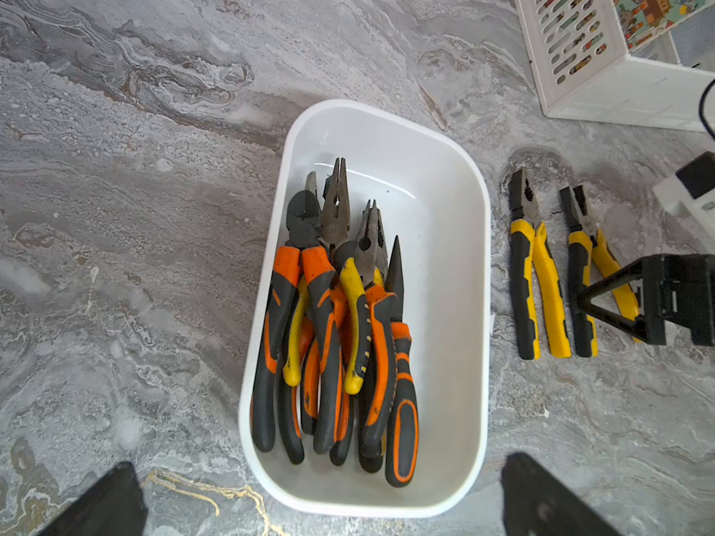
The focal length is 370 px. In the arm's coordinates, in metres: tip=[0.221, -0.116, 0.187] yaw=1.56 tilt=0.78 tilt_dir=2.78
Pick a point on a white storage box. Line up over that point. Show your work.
White storage box: at (460, 323)
Spot straight below the gripper: (251, 414)
Gap right in the image ≈ 0.151 m
Gap up in the image ≈ 0.053 m
Image right, in the arm's axes = (cos(yaw), sin(yaw)) = (cos(1.56), sin(1.56)) = (0.011, 1.000)
Image up, in the arm's axes = (-sin(yaw), cos(yaw)) = (-1.000, 0.011)
Move = gap right × image right + gap up × image up = 0.151 × (0.011, 1.000) + 0.053 × (-1.000, 0.011) = (-0.051, 0.152) m
Target = tip + move = (0.221, -0.116) + (-0.051, 0.152) = (0.170, 0.036) m
Distance to move = √((-0.051)² + 0.152²) = 0.160 m
Lined up before moving (within 0.02 m)? 0.160 ≥ 0.02, so no
